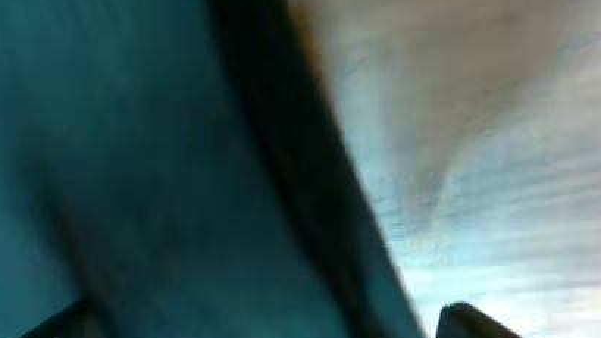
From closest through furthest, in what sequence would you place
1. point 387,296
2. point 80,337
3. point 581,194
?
point 80,337
point 581,194
point 387,296

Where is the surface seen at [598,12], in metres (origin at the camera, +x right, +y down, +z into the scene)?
(0.049, -0.026, 0.080)

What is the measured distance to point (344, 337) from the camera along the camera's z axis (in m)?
0.131

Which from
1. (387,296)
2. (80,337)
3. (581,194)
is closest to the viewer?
(80,337)

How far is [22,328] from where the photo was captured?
0.442ft

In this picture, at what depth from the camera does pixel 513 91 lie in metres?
0.090

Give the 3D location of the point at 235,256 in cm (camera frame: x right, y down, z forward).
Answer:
(-1.6, 2.1, 11.7)

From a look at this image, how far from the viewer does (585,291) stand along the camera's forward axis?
0.121 meters

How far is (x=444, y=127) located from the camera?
0.312ft

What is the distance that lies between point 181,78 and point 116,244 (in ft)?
0.164

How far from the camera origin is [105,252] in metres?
0.118

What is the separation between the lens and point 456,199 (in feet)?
0.348

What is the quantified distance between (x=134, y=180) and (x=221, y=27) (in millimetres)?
42

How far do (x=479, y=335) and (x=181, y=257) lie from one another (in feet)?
0.230

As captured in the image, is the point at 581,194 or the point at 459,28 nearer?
the point at 459,28

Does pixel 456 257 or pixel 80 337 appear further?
pixel 456 257

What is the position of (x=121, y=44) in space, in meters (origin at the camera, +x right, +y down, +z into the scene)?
(-0.034, -0.023, 0.087)

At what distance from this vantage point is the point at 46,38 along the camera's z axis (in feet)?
0.286

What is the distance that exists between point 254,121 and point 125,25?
30mm

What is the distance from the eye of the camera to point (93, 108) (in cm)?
9.5

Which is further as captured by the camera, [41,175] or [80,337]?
[41,175]

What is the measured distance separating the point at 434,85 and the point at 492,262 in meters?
0.051
